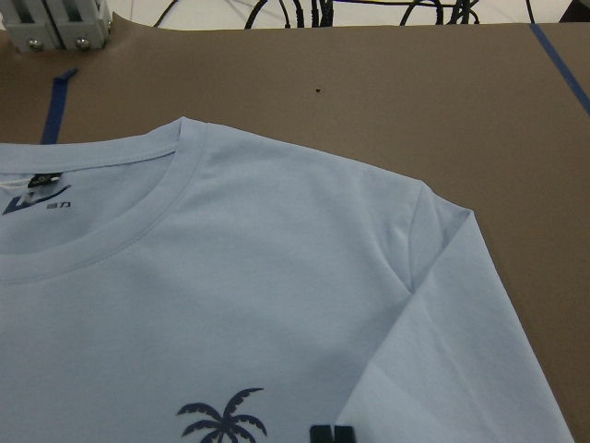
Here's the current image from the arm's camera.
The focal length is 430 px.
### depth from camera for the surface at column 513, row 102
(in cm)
33.5 cm from the camera.

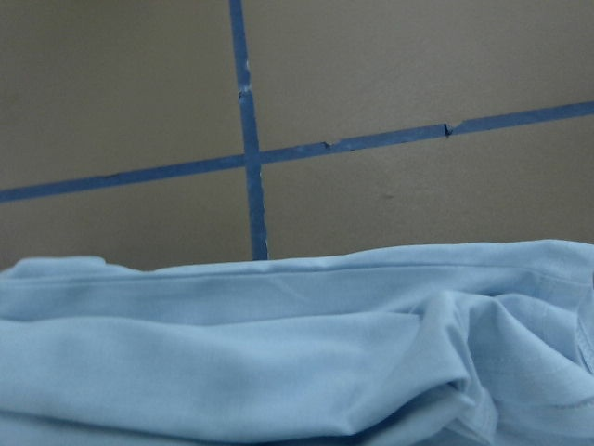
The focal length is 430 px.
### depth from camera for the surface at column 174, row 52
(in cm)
32.9 cm from the camera.

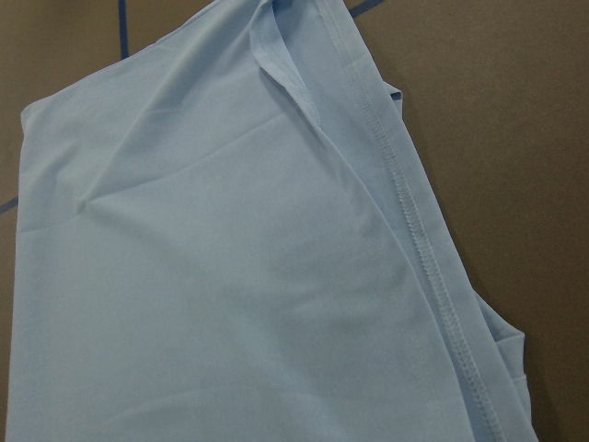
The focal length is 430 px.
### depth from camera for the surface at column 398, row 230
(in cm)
24.7 cm from the camera.

